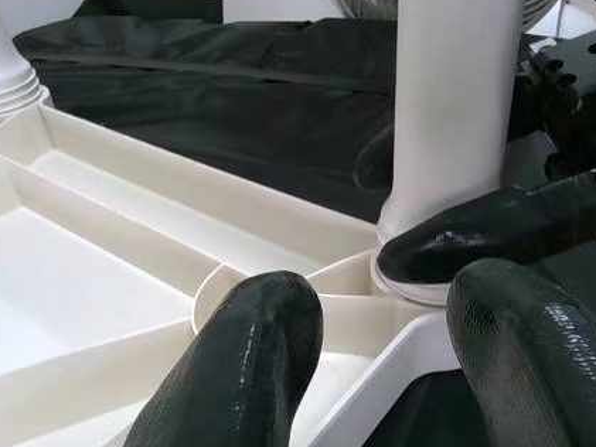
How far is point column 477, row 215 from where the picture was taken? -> Around 18.0 cm
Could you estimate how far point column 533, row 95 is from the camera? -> Around 19.7 cm
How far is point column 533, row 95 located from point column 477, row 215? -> Around 5.2 cm
